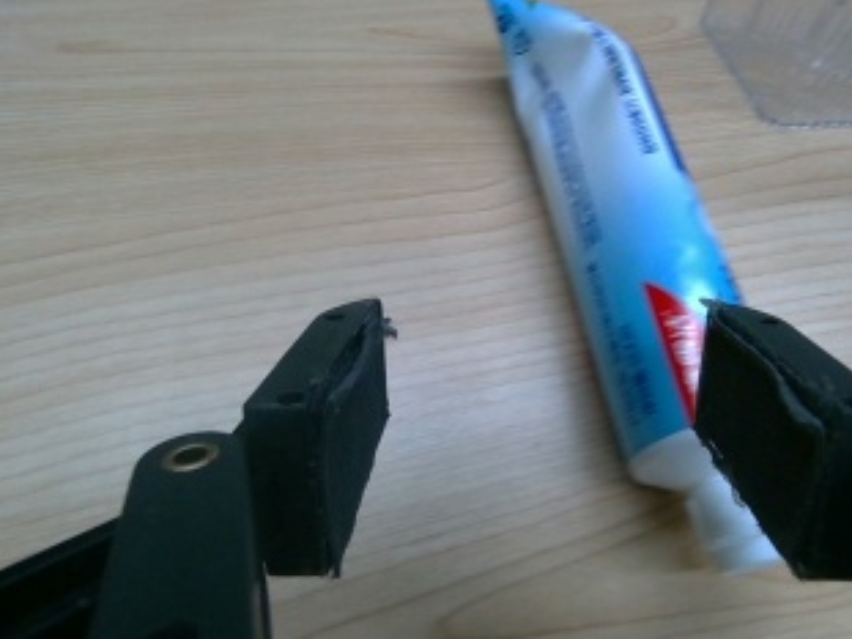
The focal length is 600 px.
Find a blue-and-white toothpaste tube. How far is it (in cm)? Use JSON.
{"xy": [639, 245], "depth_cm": 14.8}
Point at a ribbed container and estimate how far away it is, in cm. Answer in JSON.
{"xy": [847, 53], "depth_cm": 21.3}
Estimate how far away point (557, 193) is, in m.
0.180
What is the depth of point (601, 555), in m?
0.140
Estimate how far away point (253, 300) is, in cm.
17.0
